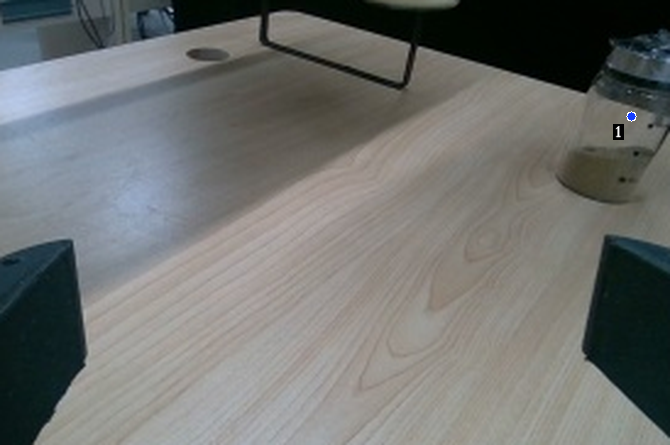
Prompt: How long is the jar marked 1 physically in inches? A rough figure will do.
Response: 5in

